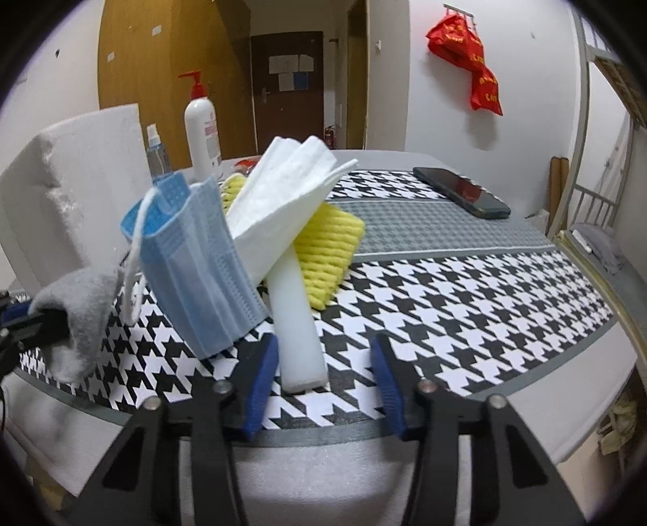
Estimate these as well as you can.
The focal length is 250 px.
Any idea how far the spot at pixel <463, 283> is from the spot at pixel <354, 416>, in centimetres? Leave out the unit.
12.8
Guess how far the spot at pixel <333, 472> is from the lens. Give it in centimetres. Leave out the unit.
8.0
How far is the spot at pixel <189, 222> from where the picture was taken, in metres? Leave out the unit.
0.080
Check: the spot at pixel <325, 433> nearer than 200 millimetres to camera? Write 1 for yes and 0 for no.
1
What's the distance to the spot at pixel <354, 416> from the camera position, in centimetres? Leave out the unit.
10.0
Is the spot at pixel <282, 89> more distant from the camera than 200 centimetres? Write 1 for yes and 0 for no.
1
